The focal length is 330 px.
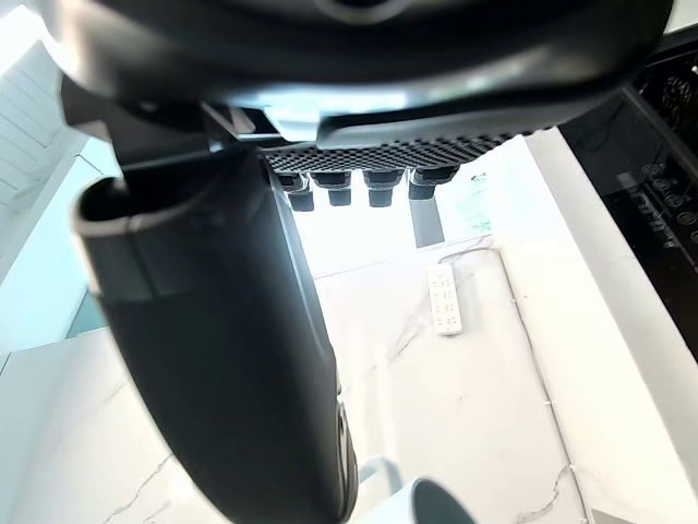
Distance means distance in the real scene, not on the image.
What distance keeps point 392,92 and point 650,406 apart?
339mm

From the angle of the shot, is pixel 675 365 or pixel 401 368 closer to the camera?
pixel 675 365

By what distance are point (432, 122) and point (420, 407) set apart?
0.867 metres

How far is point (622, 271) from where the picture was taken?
307 millimetres

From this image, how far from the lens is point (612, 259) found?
0.317 metres

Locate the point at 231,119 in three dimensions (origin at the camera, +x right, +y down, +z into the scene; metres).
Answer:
(-0.021, -0.024, 0.055)

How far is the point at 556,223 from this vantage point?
383mm

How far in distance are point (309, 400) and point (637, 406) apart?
13.73 inches

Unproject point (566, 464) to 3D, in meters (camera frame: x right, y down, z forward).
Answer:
(0.426, 0.408, 0.662)

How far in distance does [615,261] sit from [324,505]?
35.6 centimetres

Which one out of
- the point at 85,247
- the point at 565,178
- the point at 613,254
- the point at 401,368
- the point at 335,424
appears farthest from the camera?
the point at 401,368

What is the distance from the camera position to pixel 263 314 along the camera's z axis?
0.054 meters

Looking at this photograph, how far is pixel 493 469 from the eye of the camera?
705 millimetres

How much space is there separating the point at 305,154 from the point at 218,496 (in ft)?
0.250

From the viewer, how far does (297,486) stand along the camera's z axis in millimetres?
65

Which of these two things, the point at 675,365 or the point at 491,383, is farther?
the point at 491,383

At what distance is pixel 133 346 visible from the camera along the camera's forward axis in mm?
48

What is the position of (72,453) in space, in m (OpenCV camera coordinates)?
(-0.933, 0.626, 1.061)

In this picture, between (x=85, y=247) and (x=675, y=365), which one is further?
(x=675, y=365)

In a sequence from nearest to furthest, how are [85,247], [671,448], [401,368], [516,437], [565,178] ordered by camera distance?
[85,247], [671,448], [565,178], [516,437], [401,368]

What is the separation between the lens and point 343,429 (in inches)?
3.40

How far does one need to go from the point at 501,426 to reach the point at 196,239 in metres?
0.859

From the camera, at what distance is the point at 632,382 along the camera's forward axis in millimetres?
283
